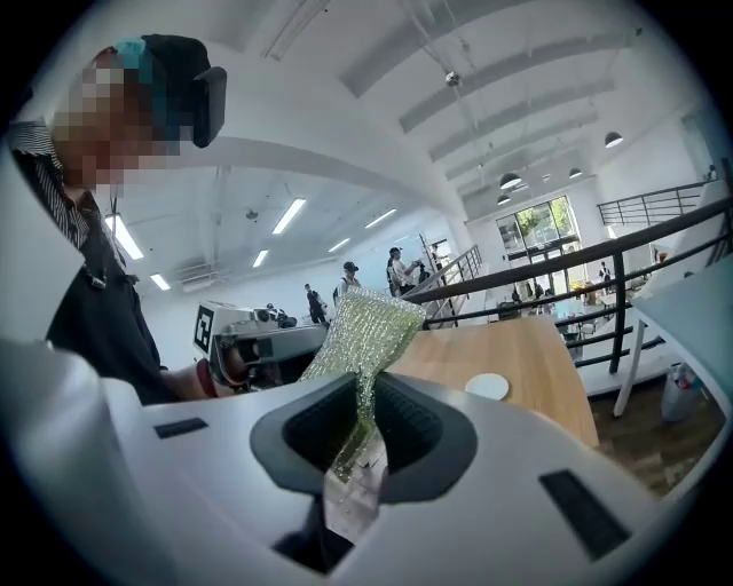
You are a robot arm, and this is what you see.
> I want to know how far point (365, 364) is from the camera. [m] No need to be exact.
0.11 meters
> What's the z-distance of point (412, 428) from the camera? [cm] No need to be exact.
7 centimeters
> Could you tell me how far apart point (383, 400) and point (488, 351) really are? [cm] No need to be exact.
85 centimeters
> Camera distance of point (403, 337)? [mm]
107 millimeters
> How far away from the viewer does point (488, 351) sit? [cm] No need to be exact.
69 centimeters
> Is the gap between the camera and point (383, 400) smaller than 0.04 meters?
no
